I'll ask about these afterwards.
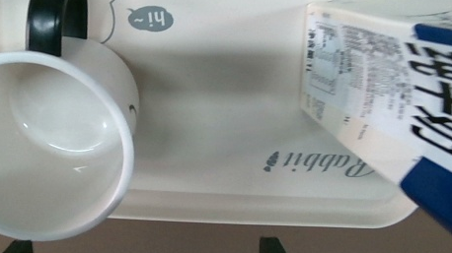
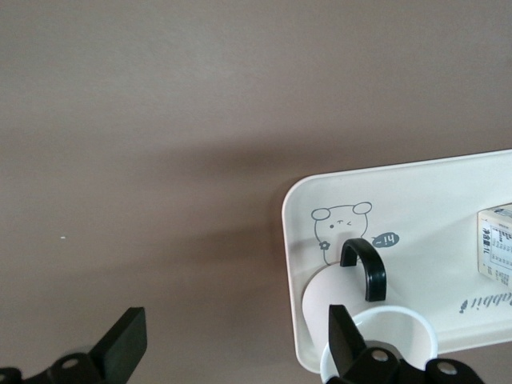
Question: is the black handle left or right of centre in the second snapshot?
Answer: right

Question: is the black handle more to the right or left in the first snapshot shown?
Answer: left

